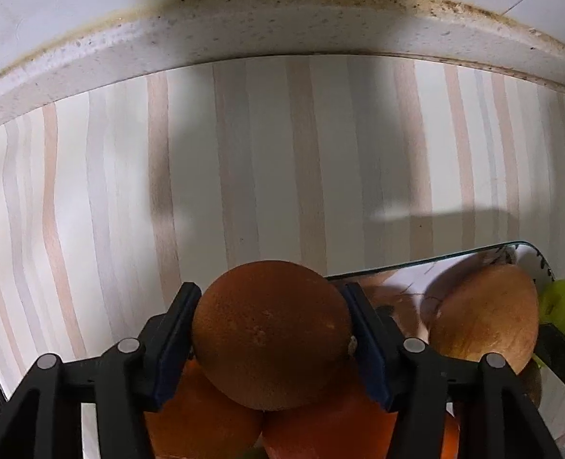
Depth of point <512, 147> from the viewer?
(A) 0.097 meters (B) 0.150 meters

(B)

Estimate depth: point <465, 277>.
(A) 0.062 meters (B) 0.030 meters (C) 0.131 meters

(C)

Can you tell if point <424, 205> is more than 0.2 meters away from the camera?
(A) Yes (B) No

(B)

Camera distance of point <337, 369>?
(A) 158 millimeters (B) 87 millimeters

(B)

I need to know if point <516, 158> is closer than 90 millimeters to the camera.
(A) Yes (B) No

(B)

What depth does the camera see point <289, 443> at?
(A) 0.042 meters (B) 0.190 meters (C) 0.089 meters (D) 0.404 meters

(C)

